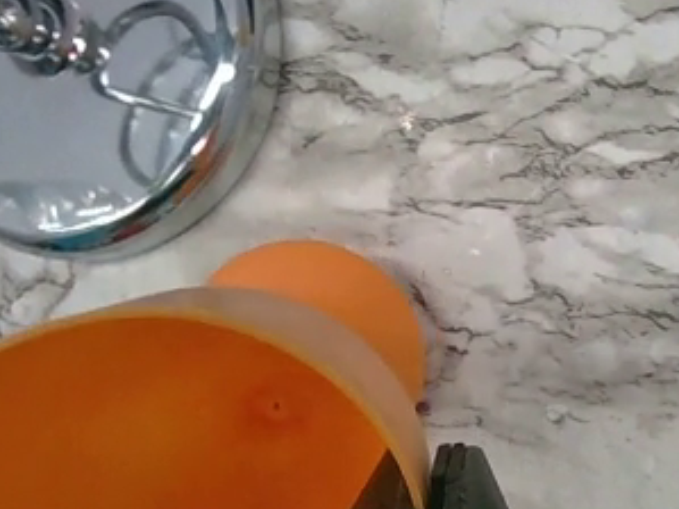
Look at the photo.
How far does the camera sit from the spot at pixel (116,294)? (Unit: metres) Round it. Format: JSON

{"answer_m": 0.33}

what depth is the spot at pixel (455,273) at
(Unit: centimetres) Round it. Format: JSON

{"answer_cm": 29}

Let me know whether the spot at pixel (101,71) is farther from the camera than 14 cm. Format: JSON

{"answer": true}

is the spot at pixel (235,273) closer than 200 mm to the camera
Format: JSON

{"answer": false}

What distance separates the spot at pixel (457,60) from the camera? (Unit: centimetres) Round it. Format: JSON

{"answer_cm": 29}

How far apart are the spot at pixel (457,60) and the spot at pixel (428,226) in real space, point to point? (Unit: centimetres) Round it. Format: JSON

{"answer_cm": 5}

